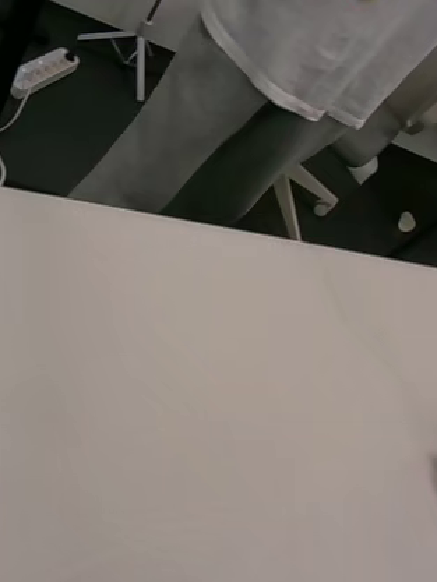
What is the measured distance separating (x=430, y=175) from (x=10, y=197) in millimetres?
2986

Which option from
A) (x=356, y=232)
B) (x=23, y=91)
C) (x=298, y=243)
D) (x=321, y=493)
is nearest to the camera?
(x=321, y=493)

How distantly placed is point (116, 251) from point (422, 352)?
1.394ft

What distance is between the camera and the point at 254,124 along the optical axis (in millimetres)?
932

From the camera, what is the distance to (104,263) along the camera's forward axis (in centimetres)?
48.2

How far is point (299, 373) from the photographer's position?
55.2 cm

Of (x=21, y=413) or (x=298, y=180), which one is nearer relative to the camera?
(x=21, y=413)

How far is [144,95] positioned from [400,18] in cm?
127.4

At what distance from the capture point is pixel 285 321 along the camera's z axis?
581 millimetres

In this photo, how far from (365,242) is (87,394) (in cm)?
203.0

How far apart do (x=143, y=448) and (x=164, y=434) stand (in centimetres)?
2.3

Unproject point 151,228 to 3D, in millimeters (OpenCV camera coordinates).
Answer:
(-66, -61, 540)

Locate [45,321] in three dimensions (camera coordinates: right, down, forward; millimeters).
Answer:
(-134, 24, 418)

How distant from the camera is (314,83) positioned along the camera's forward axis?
86.7cm

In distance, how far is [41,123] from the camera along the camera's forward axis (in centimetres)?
158.7

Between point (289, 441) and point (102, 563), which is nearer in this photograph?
point (102, 563)

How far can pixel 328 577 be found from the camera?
1.451 feet

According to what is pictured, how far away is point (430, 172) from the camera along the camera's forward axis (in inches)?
121.98

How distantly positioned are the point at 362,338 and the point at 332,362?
2.87 inches

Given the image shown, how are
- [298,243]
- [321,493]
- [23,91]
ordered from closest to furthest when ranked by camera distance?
[321,493] → [298,243] → [23,91]

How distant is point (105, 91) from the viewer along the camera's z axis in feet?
6.00

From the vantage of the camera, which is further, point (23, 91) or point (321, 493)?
point (23, 91)

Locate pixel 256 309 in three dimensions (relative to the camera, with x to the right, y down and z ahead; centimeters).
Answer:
(3.8, 1.9, 56.5)
